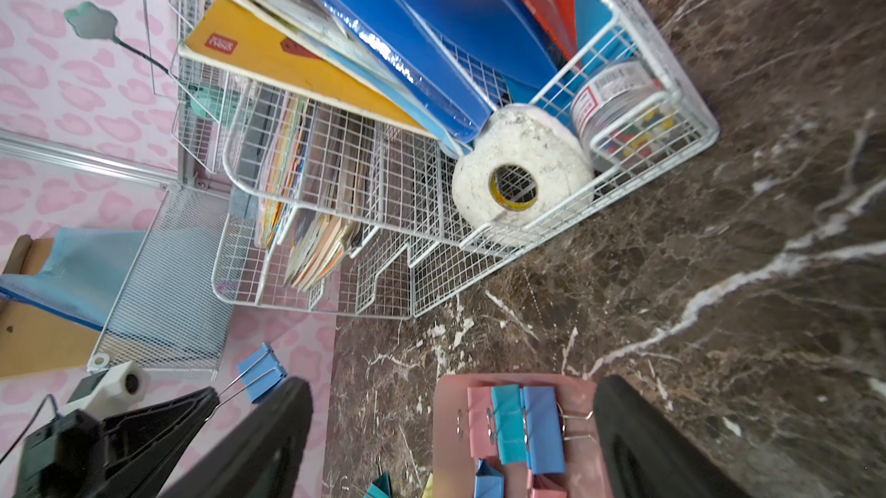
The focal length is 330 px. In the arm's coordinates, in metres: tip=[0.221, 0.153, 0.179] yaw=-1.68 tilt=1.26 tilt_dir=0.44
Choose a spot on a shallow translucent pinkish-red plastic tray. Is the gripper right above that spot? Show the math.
Shallow translucent pinkish-red plastic tray: at (448, 402)
Where the gripper would land: (726, 398)
Error right in the picture ≈ -0.222 m
Error up in the picture ≈ -0.006 m
Picture right, in the arm's axes = (cos(yaw), sin(yaw)) = (cos(-1.68), sin(-1.68)) = (-0.109, -0.994)
Picture up, in the arm's axes = (-sin(yaw), cos(yaw)) = (0.994, -0.109)
Move = error right × picture right + error up × picture up = -0.222 × (-0.109, -0.994) + (-0.006) × (0.994, -0.109) = (0.018, 0.221) m
Goal = tip + move = (0.221, 0.153) + (0.018, 0.221) = (0.239, 0.374) m
Distance to move = √(0.018² + 0.221²) = 0.222 m
Lined up (within 0.02 m)? 0.222 ≥ 0.02, so no
